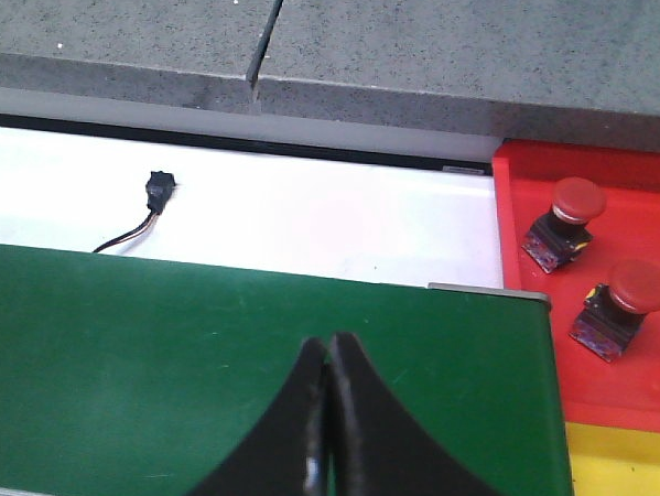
Relative to the camera, is point 358,338 farther off than point 183,139?
Answer:
nope
Which is farther out, point 332,87 or point 435,163?
Answer:
point 435,163
Tell me if point 624,489 is nearer to the camera than 200 millimeters.
Answer:
nope
Report the depth value at point 518,369. No need to be exact.
Answer:
325 millimeters
What's the length of the vector from point 435,163 to point 577,141? No need to be exact.
Answer:
122 millimeters
Determine the distance from point 518,369 to point 624,489. No need to be exact.
Answer:
113 millimeters
From this vantage point, how far off is point 577,141? No need to be exact.
Answer:
452 millimeters
